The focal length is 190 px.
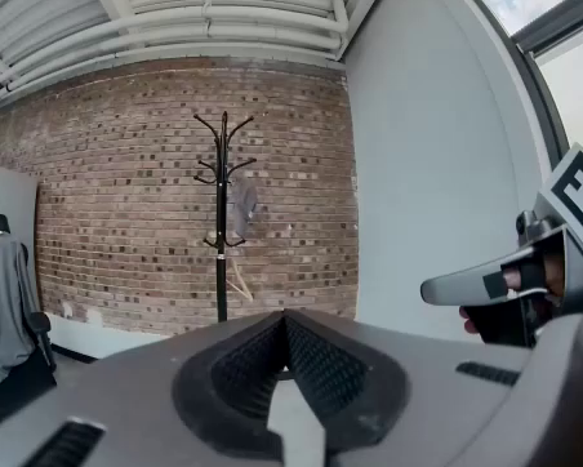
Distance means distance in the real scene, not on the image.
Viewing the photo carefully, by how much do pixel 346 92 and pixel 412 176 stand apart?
107.1 cm

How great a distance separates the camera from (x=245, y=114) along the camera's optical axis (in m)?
1.279

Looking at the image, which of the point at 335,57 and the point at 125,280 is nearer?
the point at 125,280

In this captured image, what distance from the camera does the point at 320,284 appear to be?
1431mm

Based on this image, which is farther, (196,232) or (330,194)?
(330,194)

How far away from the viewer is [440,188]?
831mm

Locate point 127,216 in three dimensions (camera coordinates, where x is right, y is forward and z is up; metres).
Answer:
(-1.159, 1.119, 0.099)

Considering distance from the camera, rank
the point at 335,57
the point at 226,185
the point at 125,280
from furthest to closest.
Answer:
the point at 335,57 > the point at 125,280 > the point at 226,185

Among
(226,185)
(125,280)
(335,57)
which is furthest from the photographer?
(335,57)

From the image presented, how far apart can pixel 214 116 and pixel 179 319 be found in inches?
59.02

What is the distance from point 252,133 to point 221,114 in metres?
0.289

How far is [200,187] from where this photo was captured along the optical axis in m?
1.231

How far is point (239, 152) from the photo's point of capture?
1280mm

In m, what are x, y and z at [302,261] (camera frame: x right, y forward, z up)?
(0.079, 1.398, -0.200)

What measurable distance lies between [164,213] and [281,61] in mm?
1600

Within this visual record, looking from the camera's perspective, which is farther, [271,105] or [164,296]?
[271,105]

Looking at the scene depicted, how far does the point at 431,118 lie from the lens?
804 millimetres

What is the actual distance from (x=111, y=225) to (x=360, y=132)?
2.029 meters

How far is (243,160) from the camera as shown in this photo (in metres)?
1.288

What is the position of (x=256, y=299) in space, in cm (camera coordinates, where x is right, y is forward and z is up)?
(-24.5, 133.1, -46.9)

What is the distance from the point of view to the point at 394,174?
1.124 meters

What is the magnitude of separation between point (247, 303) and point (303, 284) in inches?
16.71

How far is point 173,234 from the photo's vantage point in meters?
1.201
